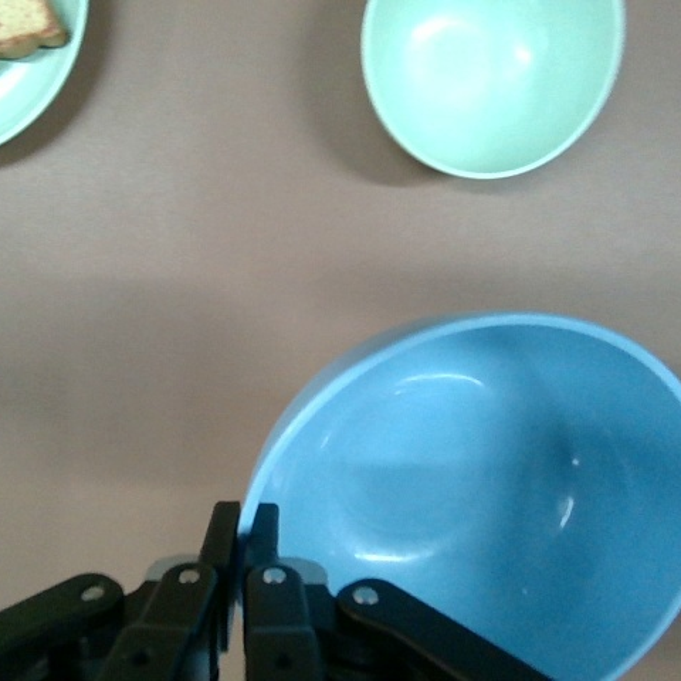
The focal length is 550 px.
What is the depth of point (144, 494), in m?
0.380
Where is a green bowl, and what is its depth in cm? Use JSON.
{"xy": [484, 85], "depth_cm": 32.8}
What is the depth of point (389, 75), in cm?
31.2
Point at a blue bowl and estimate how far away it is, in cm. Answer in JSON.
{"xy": [512, 467], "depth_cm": 19.4}
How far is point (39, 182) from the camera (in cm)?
33.7
